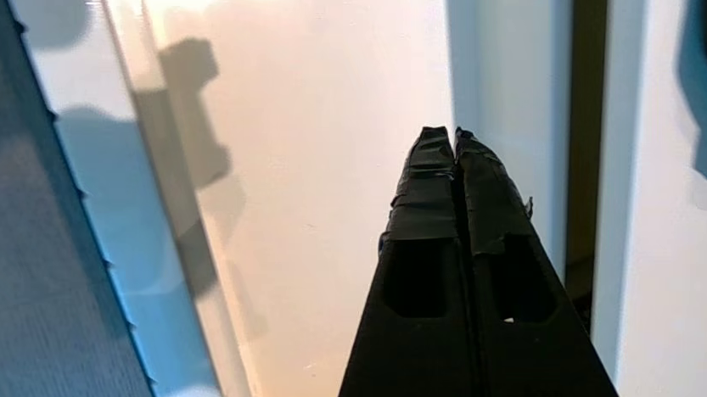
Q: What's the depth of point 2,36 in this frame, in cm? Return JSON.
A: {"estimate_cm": 48.7}
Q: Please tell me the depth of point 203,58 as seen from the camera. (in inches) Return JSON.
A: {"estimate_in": 9.7}
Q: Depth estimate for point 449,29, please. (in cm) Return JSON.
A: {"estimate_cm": 29.3}
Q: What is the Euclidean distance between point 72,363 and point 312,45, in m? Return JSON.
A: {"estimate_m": 0.500}
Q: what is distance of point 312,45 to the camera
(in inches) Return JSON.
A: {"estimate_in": 10.5}
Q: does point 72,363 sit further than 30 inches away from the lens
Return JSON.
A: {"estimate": false}
